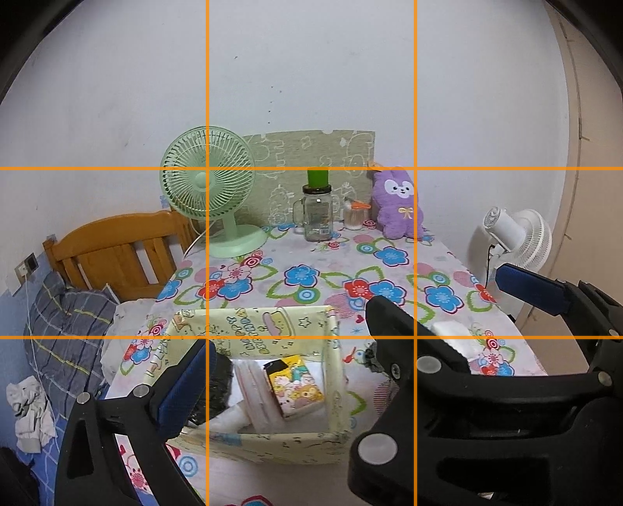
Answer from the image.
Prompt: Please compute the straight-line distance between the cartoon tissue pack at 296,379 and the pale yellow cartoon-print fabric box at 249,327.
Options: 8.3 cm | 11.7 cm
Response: 8.3 cm

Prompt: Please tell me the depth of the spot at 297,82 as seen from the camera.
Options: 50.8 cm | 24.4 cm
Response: 50.8 cm

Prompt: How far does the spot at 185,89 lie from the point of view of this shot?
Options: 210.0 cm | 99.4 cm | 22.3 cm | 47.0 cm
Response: 47.0 cm

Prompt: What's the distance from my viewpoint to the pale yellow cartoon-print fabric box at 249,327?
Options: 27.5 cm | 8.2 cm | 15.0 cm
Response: 27.5 cm

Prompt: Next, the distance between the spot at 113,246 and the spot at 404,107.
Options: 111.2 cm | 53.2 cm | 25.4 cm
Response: 111.2 cm

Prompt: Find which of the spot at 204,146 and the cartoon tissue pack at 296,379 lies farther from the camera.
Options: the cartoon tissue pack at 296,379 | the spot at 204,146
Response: the spot at 204,146

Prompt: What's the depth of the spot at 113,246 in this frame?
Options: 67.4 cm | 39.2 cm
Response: 67.4 cm

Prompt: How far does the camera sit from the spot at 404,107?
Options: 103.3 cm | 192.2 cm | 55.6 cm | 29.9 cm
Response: 55.6 cm

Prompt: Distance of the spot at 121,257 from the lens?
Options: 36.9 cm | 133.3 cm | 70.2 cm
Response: 70.2 cm

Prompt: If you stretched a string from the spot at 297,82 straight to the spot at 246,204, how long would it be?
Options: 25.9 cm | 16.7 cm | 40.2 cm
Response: 40.2 cm

